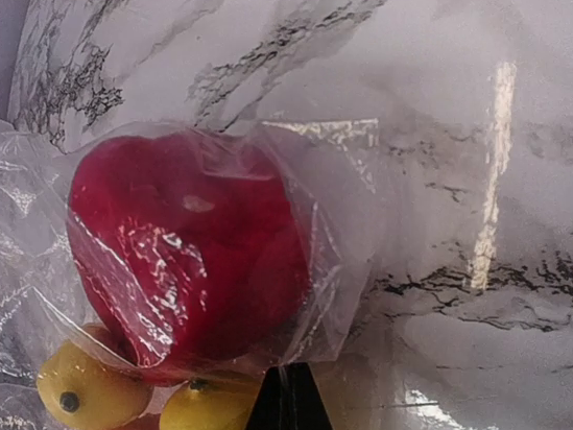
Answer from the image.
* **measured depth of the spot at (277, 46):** 130 mm
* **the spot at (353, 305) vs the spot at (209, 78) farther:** the spot at (209, 78)
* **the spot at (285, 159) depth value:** 127 mm
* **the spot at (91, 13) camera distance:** 255 mm
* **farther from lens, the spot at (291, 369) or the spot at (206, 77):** the spot at (206, 77)
